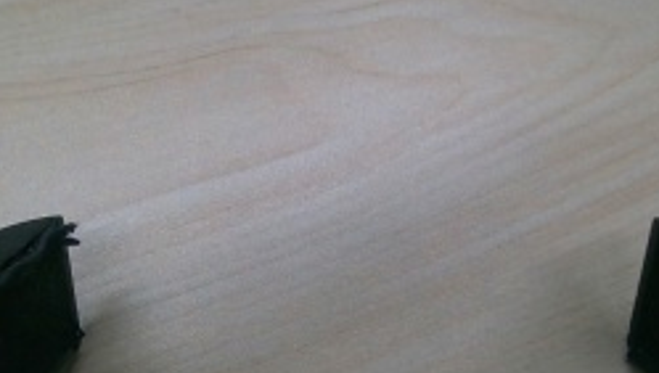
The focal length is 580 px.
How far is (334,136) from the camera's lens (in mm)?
115

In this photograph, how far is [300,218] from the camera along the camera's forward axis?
4.20 inches

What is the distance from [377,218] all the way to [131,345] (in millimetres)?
49

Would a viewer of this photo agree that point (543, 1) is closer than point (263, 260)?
No

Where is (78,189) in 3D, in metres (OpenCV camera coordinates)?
(-0.048, 0.001, 0.108)

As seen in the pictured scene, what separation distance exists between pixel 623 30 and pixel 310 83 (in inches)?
2.78

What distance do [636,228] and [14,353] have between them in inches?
4.13

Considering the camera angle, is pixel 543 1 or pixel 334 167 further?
pixel 543 1

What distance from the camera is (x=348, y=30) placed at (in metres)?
0.128

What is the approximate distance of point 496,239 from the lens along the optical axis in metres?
0.106

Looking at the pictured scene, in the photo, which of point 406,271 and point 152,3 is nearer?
point 406,271

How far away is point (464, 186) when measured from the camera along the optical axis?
0.364 ft

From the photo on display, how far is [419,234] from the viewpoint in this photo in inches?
4.18

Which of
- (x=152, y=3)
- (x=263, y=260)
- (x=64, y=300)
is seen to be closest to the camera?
(x=64, y=300)

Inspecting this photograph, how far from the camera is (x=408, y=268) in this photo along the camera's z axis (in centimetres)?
10.3

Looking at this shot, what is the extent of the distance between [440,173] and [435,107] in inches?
0.61

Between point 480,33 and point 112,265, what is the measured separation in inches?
3.58

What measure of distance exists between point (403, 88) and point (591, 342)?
6.0 centimetres

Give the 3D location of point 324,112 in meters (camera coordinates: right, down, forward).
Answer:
(-0.001, -0.015, 0.118)

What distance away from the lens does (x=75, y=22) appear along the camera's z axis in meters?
0.127

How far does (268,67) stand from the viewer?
0.402ft

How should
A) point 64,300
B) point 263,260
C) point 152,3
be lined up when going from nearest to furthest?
point 64,300 → point 263,260 → point 152,3

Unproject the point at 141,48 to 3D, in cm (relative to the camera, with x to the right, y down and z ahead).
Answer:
(-4.1, -3.0, 12.4)
